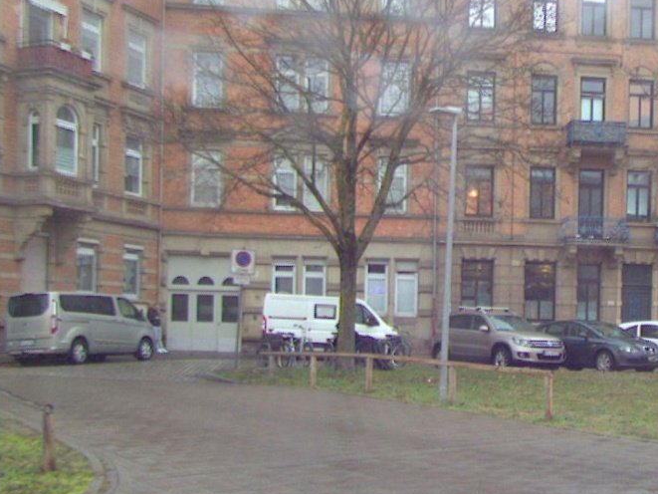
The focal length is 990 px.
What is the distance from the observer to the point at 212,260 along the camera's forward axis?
38.3 meters

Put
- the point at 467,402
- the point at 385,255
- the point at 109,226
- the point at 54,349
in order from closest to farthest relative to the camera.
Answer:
the point at 467,402, the point at 54,349, the point at 109,226, the point at 385,255

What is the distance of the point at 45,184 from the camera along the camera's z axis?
31.1m

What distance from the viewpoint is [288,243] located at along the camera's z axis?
37.9 m

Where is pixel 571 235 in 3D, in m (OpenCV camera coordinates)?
(9.49, -0.43, 37.86)

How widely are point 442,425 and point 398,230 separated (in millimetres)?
25717

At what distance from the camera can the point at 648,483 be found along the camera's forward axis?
8398mm

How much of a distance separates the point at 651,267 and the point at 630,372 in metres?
17.0

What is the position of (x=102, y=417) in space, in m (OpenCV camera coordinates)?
(-3.01, 2.22, 13.56)

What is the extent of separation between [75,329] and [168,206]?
10764 millimetres

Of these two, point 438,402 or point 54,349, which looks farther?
point 54,349

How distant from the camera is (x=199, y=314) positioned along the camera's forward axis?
3815cm

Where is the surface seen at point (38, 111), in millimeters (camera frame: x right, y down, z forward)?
(-8620, -3868, 31471)

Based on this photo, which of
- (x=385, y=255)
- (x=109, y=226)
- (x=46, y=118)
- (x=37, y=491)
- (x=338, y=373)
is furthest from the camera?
(x=385, y=255)

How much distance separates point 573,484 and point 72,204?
25.7 metres

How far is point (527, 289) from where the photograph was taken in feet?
141

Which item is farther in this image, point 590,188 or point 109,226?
point 590,188

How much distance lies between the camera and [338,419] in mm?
13131

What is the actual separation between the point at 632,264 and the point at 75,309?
2150 centimetres

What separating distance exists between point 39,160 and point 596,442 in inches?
948

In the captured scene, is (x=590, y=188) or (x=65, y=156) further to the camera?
(x=590, y=188)

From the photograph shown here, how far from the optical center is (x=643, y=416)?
13.7 meters

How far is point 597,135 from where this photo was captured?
122 ft
